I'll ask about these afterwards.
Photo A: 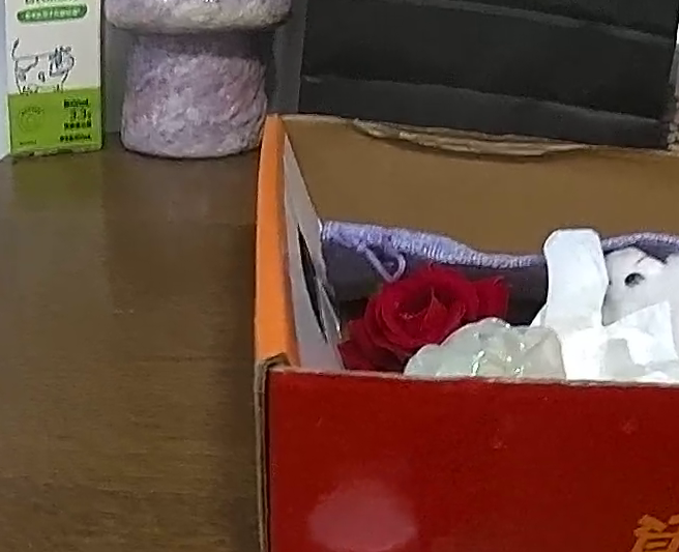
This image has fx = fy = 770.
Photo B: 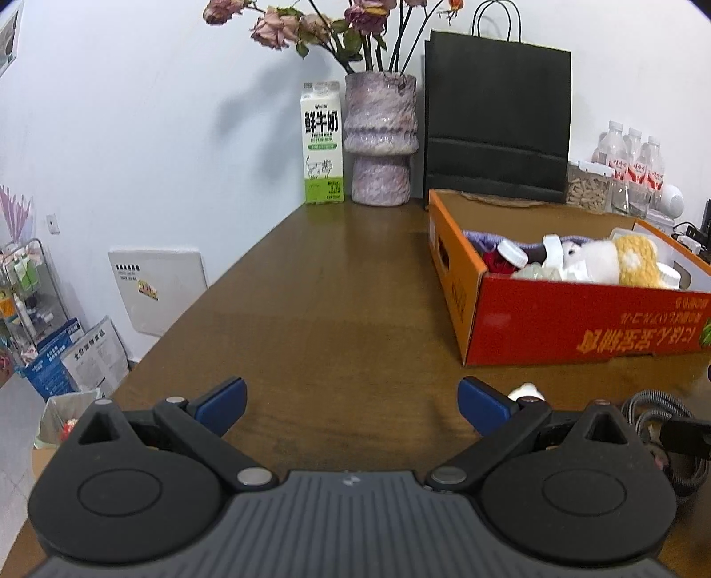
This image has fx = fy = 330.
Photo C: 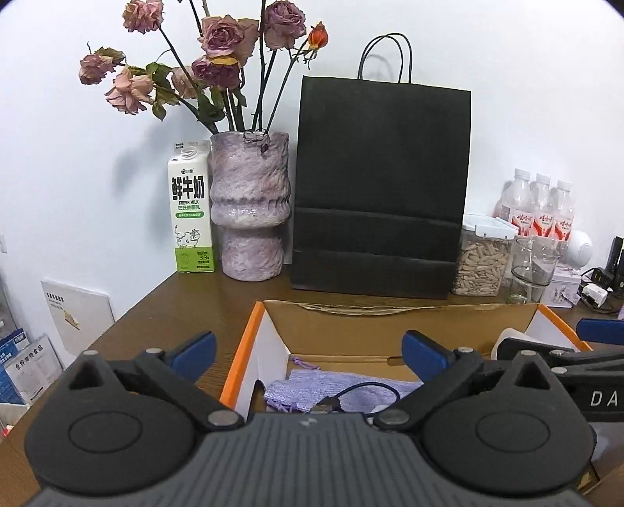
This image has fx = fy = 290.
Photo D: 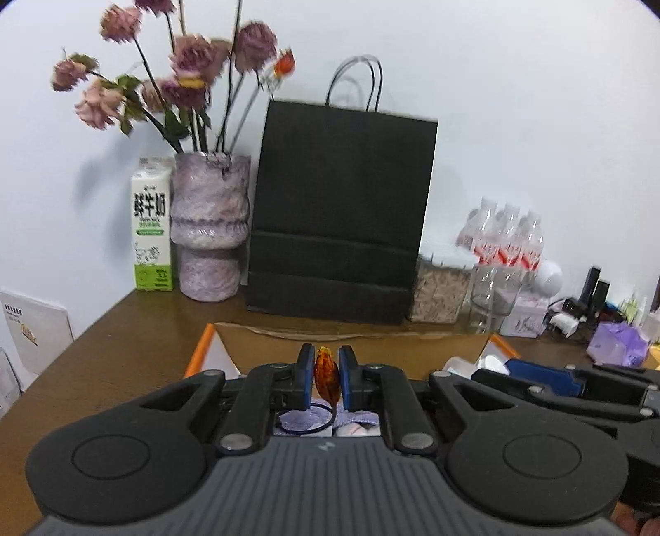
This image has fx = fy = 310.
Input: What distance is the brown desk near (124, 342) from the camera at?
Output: 0.339 m
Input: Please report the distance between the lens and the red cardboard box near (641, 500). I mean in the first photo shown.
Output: 0.163 m
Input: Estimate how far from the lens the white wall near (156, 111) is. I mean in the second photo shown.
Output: 0.647 m
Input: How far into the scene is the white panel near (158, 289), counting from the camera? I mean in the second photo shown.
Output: 0.925 m
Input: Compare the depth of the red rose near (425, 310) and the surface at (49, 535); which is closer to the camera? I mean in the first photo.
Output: the surface at (49, 535)
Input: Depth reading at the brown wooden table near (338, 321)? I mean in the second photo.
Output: 0.271 m
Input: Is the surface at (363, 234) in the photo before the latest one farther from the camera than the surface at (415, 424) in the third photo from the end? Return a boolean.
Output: true
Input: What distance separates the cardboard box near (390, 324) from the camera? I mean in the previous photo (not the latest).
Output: 0.279 m
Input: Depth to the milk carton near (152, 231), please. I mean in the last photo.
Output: 0.455 m
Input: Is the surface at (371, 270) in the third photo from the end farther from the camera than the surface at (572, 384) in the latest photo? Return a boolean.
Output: true
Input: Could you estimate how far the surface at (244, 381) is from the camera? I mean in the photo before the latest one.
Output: 0.184 m
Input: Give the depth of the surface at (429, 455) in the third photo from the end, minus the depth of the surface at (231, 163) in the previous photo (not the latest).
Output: -0.235 m
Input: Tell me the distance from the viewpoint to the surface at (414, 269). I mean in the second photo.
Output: 0.351 m
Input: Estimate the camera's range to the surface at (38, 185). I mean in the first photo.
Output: 0.484 m
